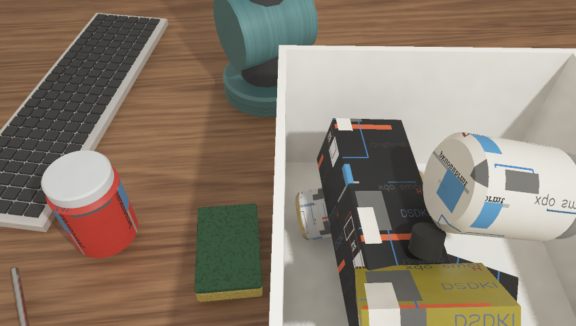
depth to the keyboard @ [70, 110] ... 60.7 cm
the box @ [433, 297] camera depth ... 28.9 cm
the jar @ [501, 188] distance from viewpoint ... 30.3 cm
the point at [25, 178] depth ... 52.6 cm
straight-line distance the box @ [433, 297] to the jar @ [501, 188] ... 8.7 cm
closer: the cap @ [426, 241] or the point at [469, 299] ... the point at [469, 299]
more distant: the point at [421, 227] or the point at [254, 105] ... the point at [254, 105]
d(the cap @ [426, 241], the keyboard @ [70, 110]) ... 50.2 cm
